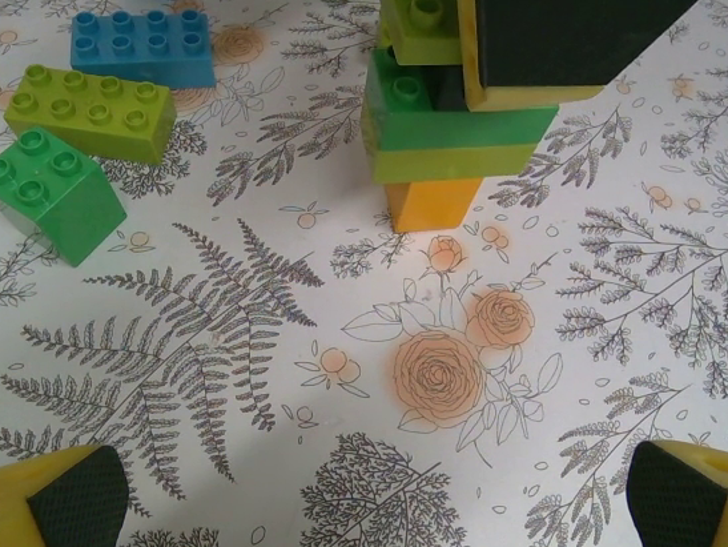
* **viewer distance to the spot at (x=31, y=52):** 0.26 m
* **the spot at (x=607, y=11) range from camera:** 0.12 m
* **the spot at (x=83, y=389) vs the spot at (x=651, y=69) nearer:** the spot at (x=83, y=389)
